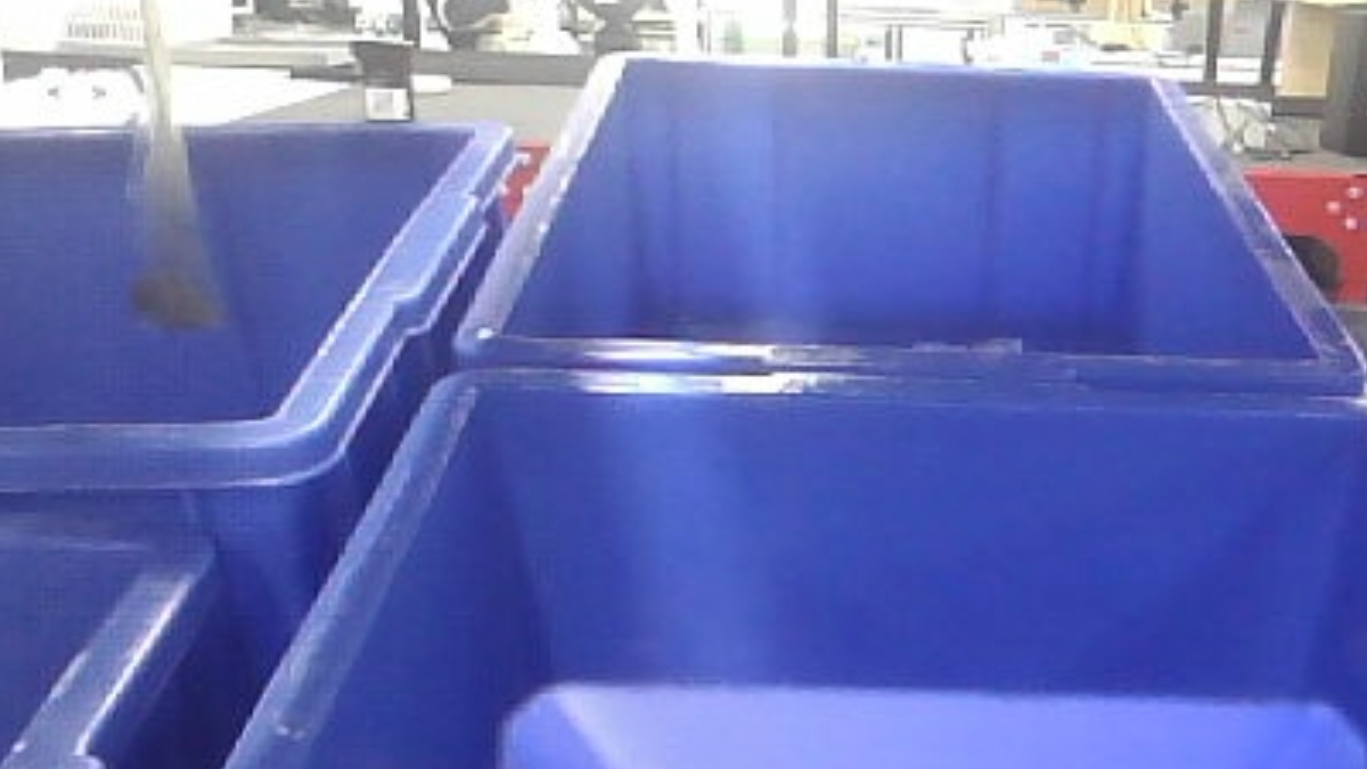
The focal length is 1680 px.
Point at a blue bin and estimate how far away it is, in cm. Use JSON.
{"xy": [862, 220], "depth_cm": 102.6}
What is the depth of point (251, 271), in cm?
78.6
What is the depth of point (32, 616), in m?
0.496
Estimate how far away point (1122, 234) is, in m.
1.006
